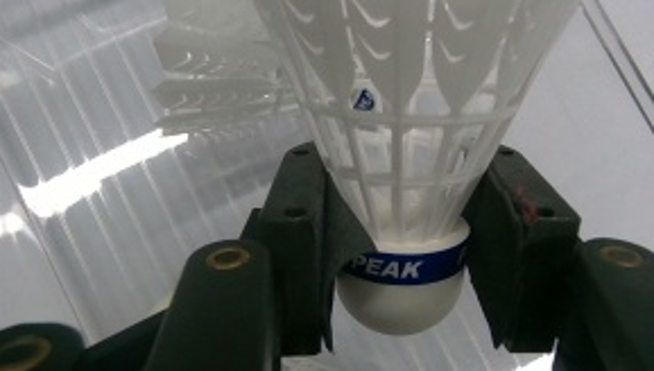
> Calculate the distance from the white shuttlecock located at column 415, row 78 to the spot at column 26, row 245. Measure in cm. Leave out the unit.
15.6
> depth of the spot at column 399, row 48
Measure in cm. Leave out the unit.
6.6
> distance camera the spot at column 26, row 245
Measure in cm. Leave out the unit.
17.2
